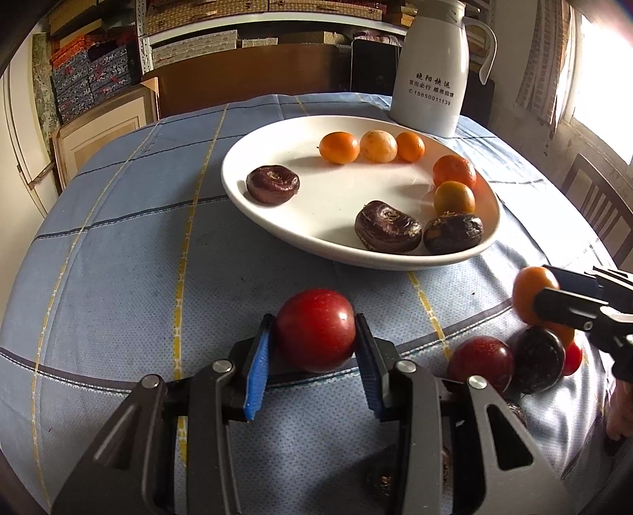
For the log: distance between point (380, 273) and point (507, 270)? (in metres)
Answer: roughly 0.130 metres
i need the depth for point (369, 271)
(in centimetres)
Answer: roughly 16.2 centimetres
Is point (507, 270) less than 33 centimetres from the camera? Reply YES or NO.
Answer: YES
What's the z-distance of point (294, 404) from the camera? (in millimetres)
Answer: roughly 107 millimetres
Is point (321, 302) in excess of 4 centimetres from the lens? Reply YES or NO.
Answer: YES
